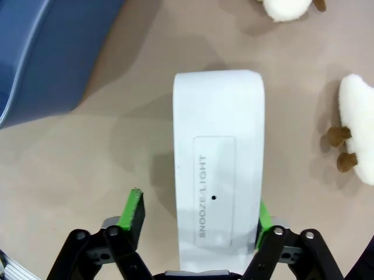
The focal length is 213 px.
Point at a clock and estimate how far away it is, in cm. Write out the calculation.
Location: (218, 134)
Edges: (174, 172), (262, 172)
Size in the image = 262 − 174 = 88 px
Real size ≈ 4.6 cm
Distance from the camera = focal length × real size ÷ size in the image = 213 × 4.6 ÷ 88 = 11.1 cm
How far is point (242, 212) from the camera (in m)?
0.111
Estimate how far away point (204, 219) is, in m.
0.112
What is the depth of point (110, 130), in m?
0.176
